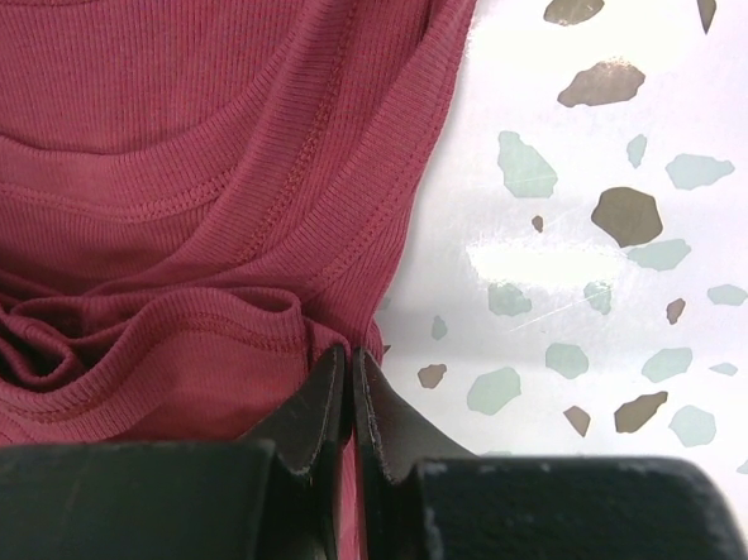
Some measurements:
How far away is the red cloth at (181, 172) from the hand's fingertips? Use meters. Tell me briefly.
My estimate: 0.073 m.
